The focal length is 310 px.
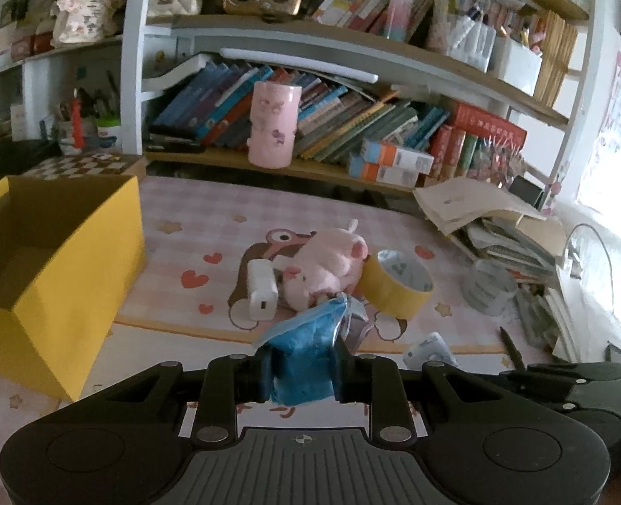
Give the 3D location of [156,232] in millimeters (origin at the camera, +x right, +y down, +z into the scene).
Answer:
(-222, -31, 414)

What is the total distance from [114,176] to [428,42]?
0.585 meters

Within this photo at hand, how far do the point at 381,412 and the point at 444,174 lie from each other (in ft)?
2.381

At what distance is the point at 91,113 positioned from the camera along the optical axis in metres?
0.632

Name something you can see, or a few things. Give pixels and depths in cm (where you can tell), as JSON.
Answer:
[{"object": "open yellow box", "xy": [44, 267]}, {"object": "blue packet", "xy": [306, 356], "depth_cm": 12.7}, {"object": "pink plush toy", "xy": [323, 262], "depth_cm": 32.4}, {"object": "white charger", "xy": [262, 290], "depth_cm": 29.8}, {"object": "yellow tape roll", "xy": [397, 284], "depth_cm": 32.5}, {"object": "pink cup", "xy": [272, 125], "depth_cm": 52.8}]

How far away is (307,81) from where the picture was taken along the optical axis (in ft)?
1.820

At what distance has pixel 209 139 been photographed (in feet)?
2.017

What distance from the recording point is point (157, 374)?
8.2 centimetres

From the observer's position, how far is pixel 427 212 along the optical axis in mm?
553

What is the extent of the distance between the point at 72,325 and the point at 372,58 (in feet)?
2.402

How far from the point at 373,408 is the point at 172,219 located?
1.483 ft

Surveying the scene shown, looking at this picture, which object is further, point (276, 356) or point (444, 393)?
point (276, 356)

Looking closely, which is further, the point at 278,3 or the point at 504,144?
the point at 504,144

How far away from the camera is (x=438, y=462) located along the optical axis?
47mm

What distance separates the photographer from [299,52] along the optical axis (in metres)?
0.619

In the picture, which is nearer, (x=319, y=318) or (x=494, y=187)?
(x=319, y=318)

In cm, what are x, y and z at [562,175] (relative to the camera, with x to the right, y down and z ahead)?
(58.6, -18.7, 53.3)

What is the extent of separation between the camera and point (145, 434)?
0.173ft
